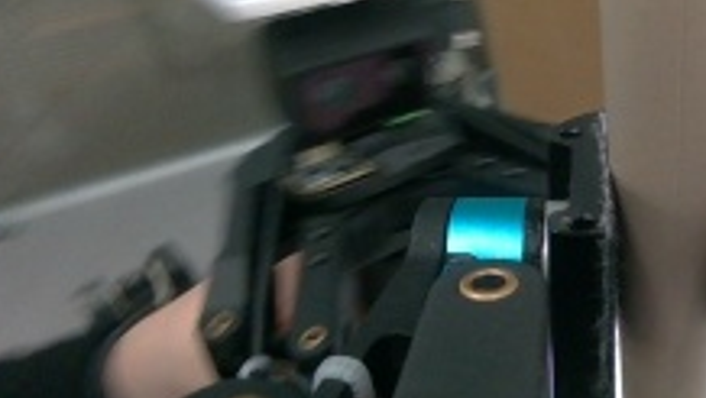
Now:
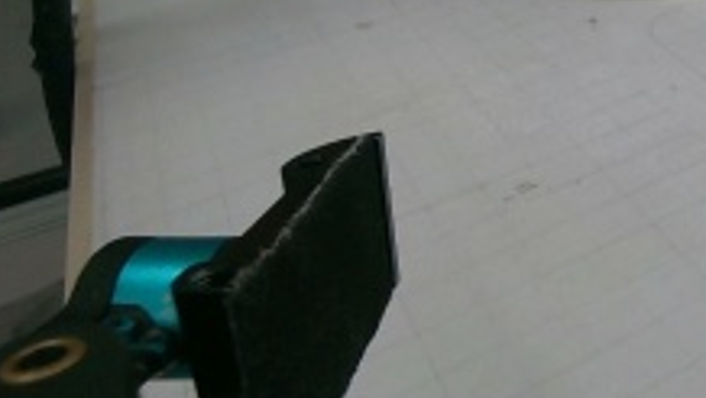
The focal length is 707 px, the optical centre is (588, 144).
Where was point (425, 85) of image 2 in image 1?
out of view
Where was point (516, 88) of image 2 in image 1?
out of view
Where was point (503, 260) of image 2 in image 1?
out of view
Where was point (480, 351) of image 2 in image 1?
out of view
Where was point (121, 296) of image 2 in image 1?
on the gripper
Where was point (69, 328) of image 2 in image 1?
on the gripper
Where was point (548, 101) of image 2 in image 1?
out of view
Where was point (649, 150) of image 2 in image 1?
out of view
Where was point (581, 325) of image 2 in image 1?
out of view
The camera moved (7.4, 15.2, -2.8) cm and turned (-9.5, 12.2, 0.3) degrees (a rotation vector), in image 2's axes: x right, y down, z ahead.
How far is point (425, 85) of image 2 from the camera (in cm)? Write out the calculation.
In image 1: out of view, so can't triangulate
Estimated depth ≈ 36.0 cm
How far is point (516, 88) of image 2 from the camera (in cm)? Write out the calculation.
In image 1: out of view, so can't triangulate
Estimated depth ≈ 35.2 cm
